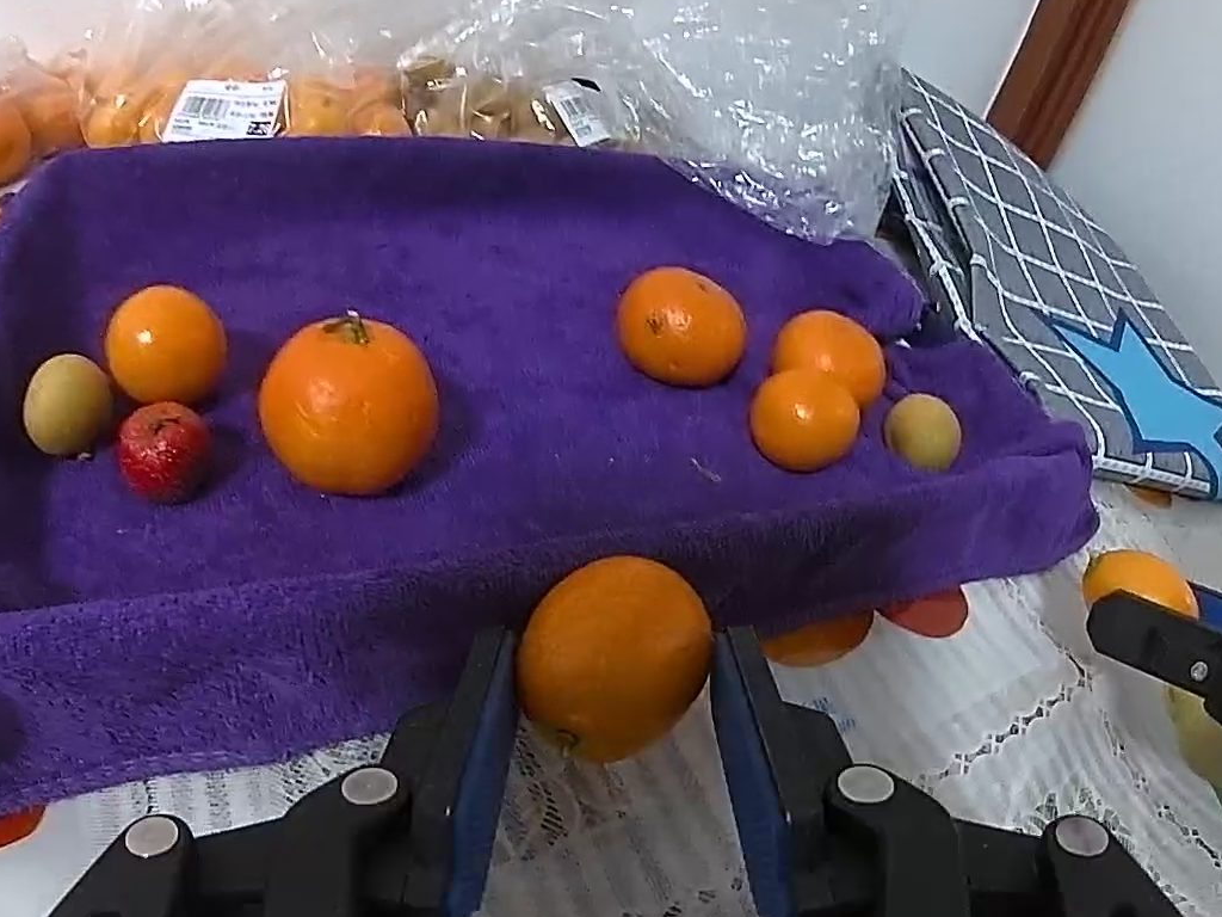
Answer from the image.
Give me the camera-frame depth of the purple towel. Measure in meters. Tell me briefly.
Looks like 0.263 m.

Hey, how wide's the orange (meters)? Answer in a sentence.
My estimate is 0.034 m.

